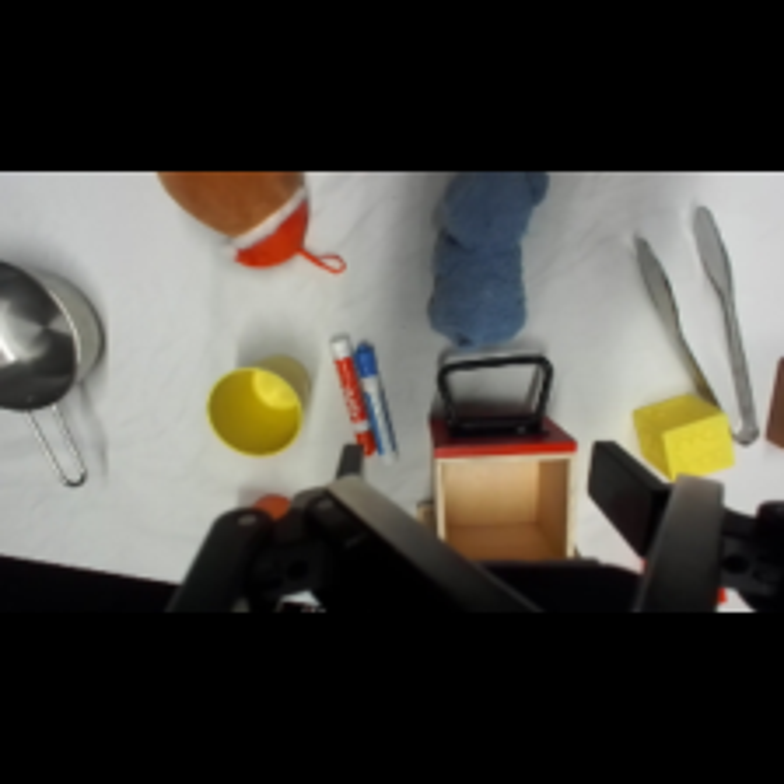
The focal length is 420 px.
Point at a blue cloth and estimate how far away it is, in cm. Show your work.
Pixel: (484, 253)
Endpoints: (436, 248), (518, 263)
Size in pixels = sqrt((518 - 436)^2 + (263 - 248)^2) = 83 px
Physical size ≈ 6.9 cm
Depth = focal length * physical size / size in pixels = 420 * 6.9 / 83 = 34.9 cm
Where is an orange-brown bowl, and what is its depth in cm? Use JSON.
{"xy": [243, 208], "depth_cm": 31.7}
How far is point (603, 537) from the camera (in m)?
0.480
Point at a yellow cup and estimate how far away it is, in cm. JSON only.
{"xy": [257, 407], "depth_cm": 42.2}
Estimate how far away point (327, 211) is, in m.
0.377
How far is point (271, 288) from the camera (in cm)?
40.0
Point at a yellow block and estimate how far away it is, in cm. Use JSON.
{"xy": [680, 432], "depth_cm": 38.1}
